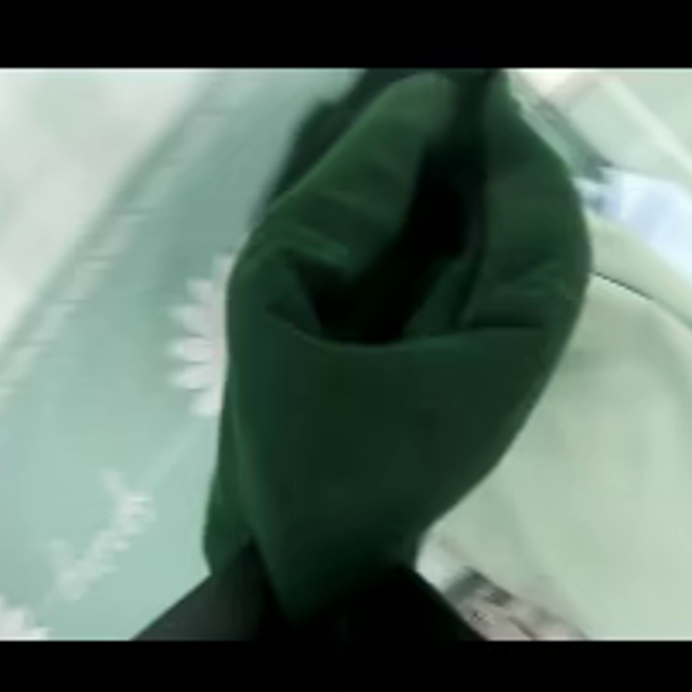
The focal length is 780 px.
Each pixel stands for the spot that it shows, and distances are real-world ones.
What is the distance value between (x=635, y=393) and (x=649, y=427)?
0.063ft

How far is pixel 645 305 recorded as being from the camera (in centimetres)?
39.6

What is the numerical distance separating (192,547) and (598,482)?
9.75 inches

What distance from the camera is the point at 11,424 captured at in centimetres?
49.9

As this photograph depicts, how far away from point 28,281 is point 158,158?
11.6cm

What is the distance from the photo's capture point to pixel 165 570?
493mm

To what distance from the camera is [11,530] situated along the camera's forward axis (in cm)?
50.8

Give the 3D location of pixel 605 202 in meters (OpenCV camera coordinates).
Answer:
(0.133, -0.073, 0.419)

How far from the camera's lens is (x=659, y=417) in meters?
0.40

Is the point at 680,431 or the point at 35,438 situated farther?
the point at 35,438

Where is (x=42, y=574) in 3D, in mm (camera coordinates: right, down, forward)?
(-205, 154, 509)

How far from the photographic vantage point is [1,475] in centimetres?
50.5

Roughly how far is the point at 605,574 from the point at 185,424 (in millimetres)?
253

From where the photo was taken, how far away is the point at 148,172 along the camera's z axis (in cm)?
45.8

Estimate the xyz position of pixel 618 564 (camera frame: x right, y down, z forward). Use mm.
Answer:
(142, 114, 410)

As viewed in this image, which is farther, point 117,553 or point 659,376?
point 117,553

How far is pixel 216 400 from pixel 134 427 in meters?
0.06

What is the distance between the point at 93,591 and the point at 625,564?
331mm

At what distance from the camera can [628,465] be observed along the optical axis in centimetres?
40.4

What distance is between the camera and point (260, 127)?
44.1 cm

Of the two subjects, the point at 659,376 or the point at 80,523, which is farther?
the point at 80,523
